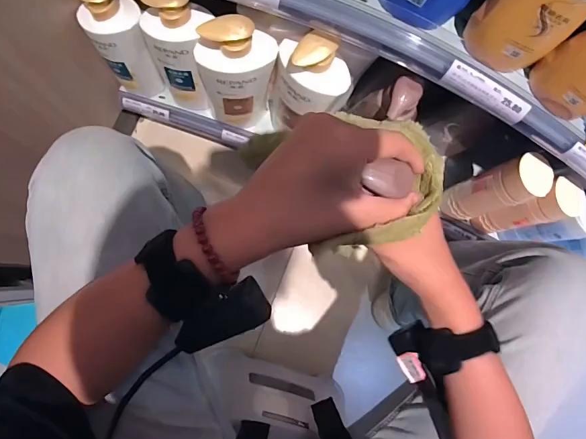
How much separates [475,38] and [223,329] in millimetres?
330

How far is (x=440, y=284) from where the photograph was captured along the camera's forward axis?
0.28 metres

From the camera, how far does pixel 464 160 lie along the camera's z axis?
2.129 feet

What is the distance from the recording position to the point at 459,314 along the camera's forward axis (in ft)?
0.93

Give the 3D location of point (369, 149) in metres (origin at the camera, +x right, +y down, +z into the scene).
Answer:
(0.042, -0.040, 0.226)

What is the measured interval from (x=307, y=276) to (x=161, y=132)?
1.346 feet

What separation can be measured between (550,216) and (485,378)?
299 millimetres

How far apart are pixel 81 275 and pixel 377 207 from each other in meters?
0.22

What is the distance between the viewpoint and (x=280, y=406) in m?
0.53

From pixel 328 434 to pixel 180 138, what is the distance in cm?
61.3

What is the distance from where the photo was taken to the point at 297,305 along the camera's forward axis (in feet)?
2.53

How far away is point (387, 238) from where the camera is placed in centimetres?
25.6

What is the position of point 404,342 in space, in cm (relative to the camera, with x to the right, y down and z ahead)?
(9.6, 10.6, 33.7)

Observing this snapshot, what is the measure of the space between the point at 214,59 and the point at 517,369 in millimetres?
432

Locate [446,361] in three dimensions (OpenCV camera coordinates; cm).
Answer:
(11.7, 10.6, 28.6)

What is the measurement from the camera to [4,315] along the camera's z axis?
0.53 m

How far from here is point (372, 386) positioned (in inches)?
29.32

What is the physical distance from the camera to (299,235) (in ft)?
0.79
